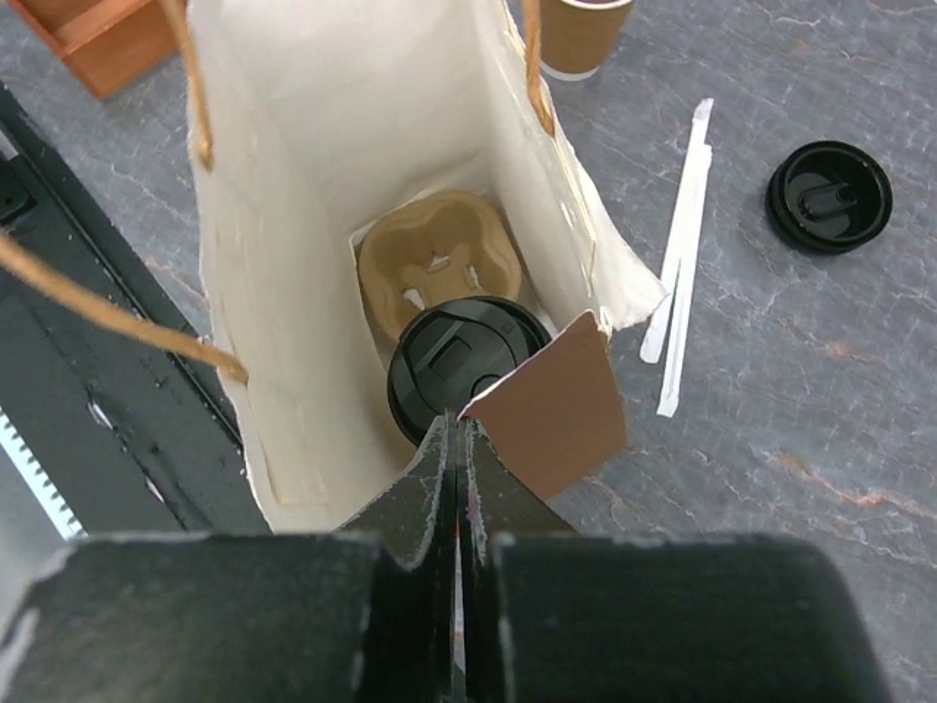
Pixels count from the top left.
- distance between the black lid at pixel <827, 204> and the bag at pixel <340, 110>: 393 millimeters
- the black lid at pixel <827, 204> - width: 90 millimeters
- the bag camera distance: 285 millimeters
